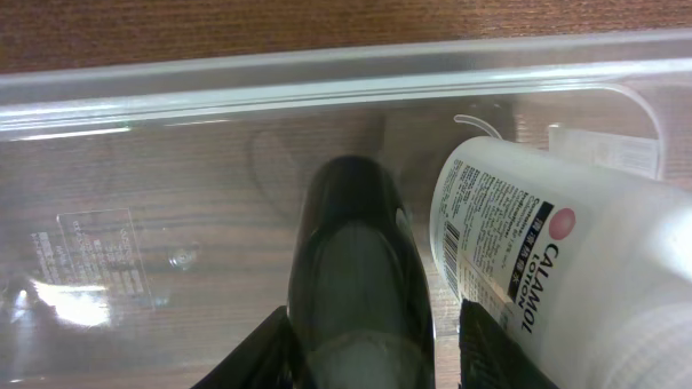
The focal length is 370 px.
In 'the white bottle at (586, 249) is ___ the camera than the white label at (623, 152)', which phrase, closer to or farther from, would make the sentence right? Format: JSON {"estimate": "closer to"}
Where would the white label at (623, 152) land, bottom or top, once the image is given a quarter-turn clockwise? Format: JSON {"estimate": "bottom"}
Towing the white label at (623, 152) and the white bottle at (586, 249) away from the lens together, is the white bottle at (586, 249) the trailing one? Format: JSON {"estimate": "yes"}
